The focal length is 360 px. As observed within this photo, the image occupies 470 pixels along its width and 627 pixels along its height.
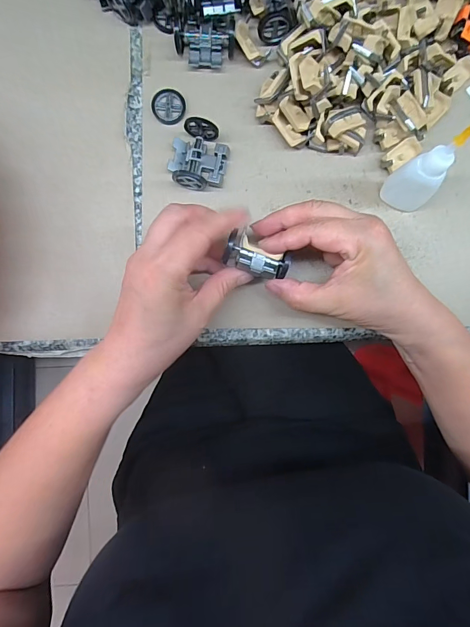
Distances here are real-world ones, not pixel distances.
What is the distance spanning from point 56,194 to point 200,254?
6.21 inches

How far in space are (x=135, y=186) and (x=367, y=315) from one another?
0.210 meters

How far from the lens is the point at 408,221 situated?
304 mm

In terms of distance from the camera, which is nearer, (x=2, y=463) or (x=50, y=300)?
(x=2, y=463)

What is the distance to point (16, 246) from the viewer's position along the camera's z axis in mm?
294

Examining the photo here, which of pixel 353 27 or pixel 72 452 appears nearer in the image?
pixel 72 452

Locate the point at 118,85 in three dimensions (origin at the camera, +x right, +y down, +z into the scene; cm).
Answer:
(-9.7, -19.0, 30.3)

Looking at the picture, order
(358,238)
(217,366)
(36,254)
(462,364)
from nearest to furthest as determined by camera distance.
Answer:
(358,238)
(462,364)
(36,254)
(217,366)

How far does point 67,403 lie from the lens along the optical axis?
24.1 centimetres

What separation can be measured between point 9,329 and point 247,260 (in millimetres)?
200

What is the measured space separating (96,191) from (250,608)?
296 millimetres

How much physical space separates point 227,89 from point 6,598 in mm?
402

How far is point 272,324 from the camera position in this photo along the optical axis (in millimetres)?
299

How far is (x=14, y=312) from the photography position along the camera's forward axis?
0.293 m

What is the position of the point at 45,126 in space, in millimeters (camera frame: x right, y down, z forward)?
(-158, -157, 303)

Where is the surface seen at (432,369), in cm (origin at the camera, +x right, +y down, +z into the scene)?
(14.6, 4.1, 26.8)

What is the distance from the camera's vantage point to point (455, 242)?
30.6cm

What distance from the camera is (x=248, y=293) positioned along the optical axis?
299 millimetres

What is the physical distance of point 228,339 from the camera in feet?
0.982

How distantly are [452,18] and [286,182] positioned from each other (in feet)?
0.596

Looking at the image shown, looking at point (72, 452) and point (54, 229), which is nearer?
point (72, 452)

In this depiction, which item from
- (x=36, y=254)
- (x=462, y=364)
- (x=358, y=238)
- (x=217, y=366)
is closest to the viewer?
(x=358, y=238)

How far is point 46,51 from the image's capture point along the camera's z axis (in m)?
0.310
